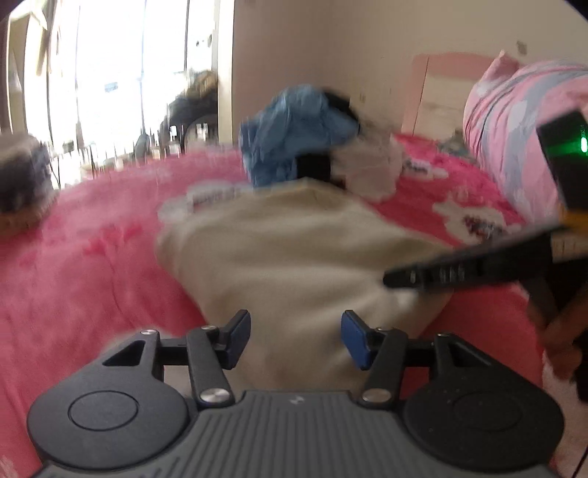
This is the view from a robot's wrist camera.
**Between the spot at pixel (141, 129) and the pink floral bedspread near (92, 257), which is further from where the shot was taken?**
It's the spot at pixel (141, 129).

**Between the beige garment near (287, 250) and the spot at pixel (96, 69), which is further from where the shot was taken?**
It's the spot at pixel (96, 69).

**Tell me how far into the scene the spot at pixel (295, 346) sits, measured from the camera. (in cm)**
Estimated at 15.7 centimetres.

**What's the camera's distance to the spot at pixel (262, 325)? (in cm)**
About 17.1 centimetres.

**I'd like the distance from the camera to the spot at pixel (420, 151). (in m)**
The spot at pixel (420, 151) sits about 1.020 metres away.

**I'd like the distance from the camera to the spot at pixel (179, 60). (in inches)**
Approximately 97.8 inches.

